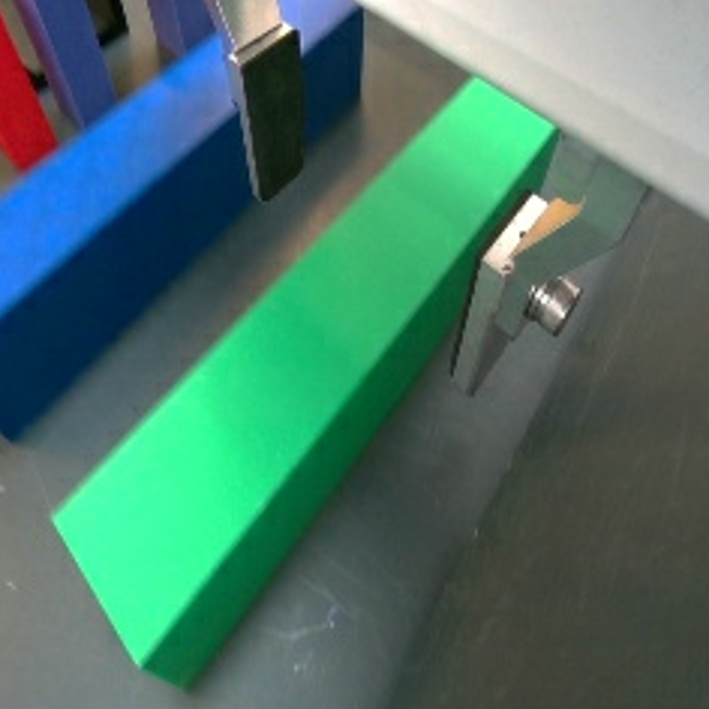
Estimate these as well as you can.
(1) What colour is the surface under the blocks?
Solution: Dark grey.
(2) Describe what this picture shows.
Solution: A gripper's two metal fingers are positioned on either side of a long green block on a dark surface, with a blue block beside it and red and purple-blue pieces in the background.
(3) how far away is the blue bar at pixel x=115, y=229 from pixel x=253, y=301
I need it in centimetres. No need to be exact. Answer in JSON.
Solution: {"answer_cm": 5}
(4) Which is nearer in depth, pixel x=253, y=301 or the blue bar at pixel x=115, y=229? Answer in JSON.
Solution: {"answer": "blue bar at pixel x=115, y=229"}
(5) Depth to pixel x=187, y=217, please. I need it in centimetres. No need to be exact. Answer in JSON.
Solution: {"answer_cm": 18}
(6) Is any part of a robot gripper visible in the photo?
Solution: Yes, two metal gripper fingers can be seen.
